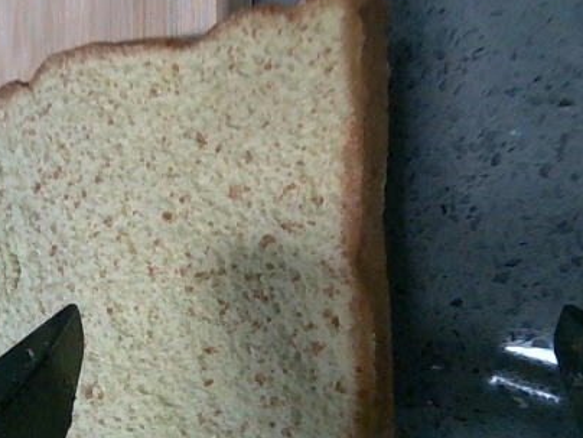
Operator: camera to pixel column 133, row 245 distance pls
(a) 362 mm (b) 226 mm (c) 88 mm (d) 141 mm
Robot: (d)
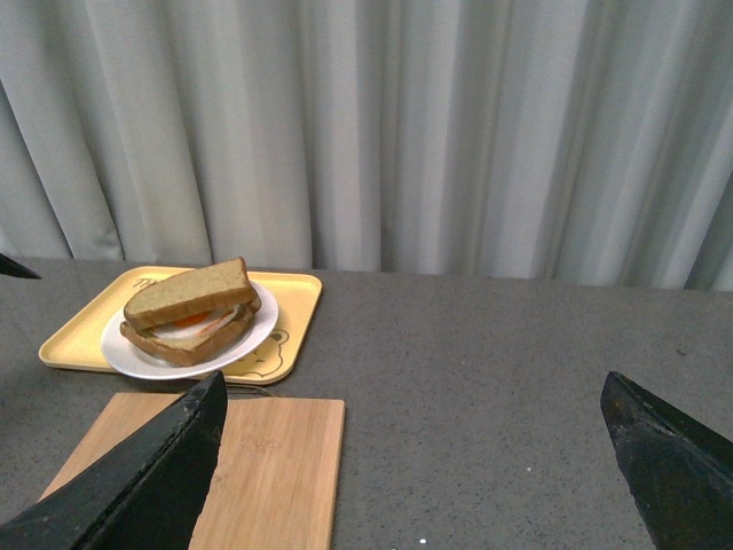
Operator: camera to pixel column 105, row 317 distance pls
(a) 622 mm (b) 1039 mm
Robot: (a)
